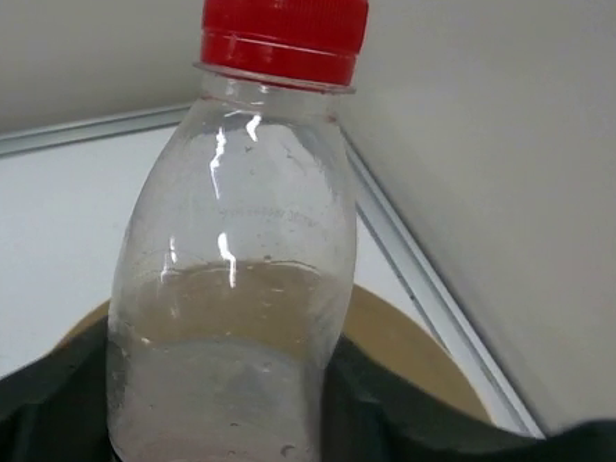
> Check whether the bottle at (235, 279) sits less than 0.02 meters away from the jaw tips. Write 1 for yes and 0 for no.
0
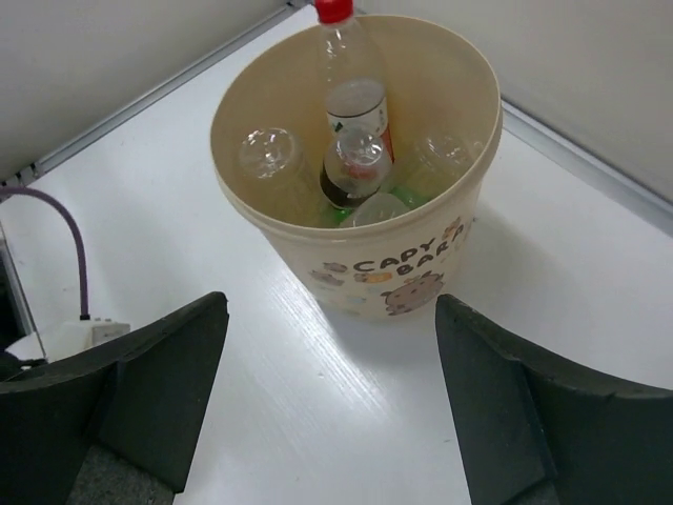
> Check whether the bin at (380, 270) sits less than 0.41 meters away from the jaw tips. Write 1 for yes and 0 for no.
1
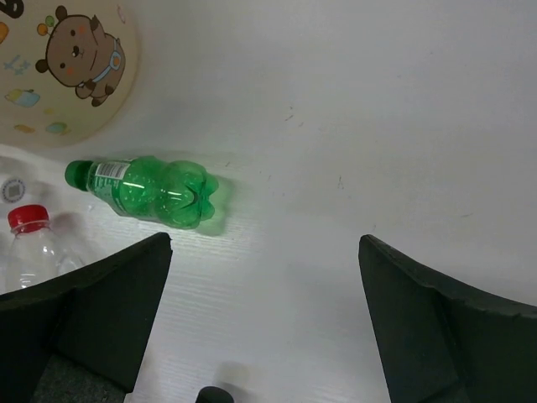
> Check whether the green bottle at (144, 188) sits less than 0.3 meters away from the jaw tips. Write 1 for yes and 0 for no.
1
